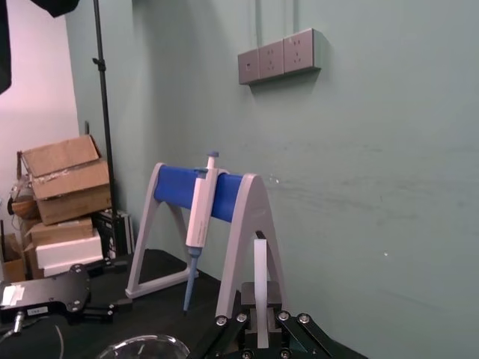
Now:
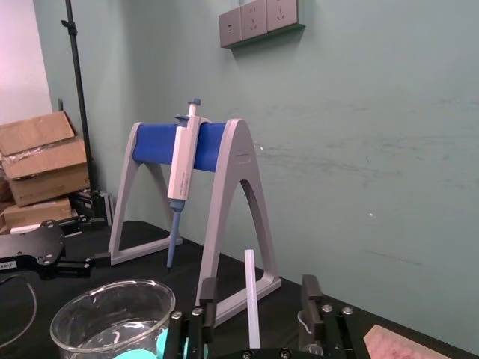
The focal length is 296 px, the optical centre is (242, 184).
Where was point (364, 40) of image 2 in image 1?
[378, 84]
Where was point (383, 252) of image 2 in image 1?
[398, 293]
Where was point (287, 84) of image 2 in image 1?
[303, 122]
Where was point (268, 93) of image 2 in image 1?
[284, 129]
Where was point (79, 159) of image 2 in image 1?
[102, 180]
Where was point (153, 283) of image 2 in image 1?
[173, 339]
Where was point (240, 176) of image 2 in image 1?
[255, 228]
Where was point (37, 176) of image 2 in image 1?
[63, 196]
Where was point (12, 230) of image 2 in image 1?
[38, 249]
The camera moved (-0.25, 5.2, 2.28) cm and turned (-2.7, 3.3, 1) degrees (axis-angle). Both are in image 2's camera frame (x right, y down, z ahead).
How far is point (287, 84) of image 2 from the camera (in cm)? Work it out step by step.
Same point in image 1: (303, 122)
Lens distortion: small
Without the rotation = (303, 122) rotated by (2.7, -3.3, -1) degrees = (285, 107)
Shift in y = 107 - 84 = 23 px
Pixels from centre = 107 - 184 = -77 px
Depth = (focal length · move down - pixels from centre · move ahead) / shift = (296 · 5.2 - (-77) · 2.28) / 23 = (1539.2 - (-175.56)) / 23 = 1714.76 / 23 = 74.6 cm
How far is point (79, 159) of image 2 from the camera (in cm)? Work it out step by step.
Same point in image 1: (102, 180)
Lens distortion: small
Without the rotation = (102, 180) rotated by (2.7, -3.3, -1) degrees = (80, 168)
Shift in y = 168 - 159 = 9 px, too small to triangulate
Depth by eye ≈ 163.1 cm
